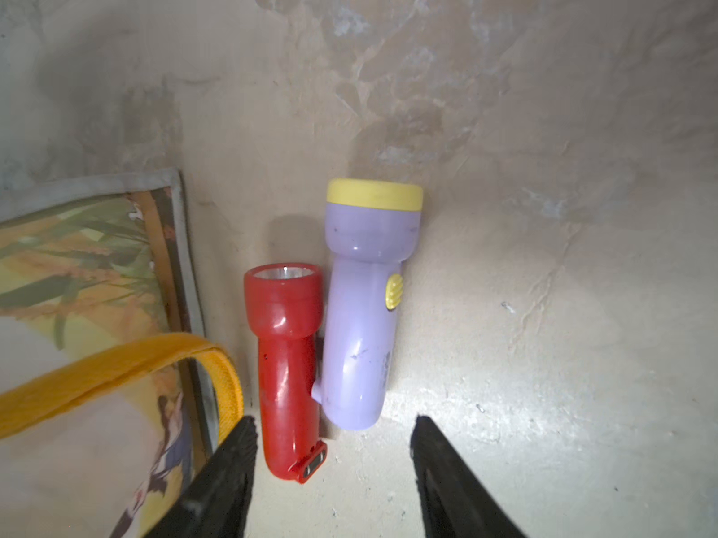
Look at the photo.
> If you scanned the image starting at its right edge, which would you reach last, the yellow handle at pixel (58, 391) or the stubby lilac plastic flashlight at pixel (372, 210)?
The yellow handle.
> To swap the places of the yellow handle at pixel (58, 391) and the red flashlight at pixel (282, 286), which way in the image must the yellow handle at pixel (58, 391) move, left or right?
Right.
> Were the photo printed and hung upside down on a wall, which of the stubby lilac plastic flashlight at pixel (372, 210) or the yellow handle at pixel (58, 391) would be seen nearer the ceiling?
The yellow handle.
